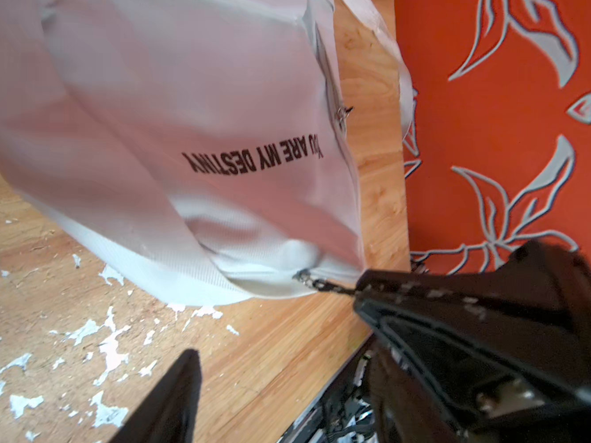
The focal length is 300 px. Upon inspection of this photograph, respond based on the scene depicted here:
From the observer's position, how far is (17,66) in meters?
0.118

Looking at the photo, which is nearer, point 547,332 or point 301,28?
point 547,332

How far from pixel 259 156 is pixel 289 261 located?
0.353ft

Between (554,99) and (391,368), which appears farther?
(554,99)

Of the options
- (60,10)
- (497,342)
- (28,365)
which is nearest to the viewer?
(497,342)

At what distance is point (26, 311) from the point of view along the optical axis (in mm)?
175

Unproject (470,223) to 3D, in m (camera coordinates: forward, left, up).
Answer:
(0.626, -0.354, 0.000)

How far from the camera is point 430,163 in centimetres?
63.9

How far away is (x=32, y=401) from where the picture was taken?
183 mm

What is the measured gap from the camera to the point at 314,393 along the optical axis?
1.332 ft

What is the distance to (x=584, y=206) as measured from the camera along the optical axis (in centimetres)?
50.8

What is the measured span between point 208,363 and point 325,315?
0.600ft

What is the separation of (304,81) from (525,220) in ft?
1.660

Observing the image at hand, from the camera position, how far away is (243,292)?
0.497 feet

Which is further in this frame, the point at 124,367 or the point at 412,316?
the point at 124,367

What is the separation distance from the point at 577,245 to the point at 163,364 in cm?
65.1

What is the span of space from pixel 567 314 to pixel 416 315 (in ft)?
0.192

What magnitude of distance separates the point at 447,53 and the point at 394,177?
247 millimetres

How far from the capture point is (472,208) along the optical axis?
2.015 ft

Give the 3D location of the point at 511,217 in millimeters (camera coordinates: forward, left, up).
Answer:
(578, -402, 10)

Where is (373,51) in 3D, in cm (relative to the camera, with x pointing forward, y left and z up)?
(46.8, -12.5, 25.8)

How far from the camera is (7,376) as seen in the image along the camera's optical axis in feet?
0.565

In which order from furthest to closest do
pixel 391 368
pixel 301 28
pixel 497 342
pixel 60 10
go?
1. pixel 301 28
2. pixel 60 10
3. pixel 497 342
4. pixel 391 368
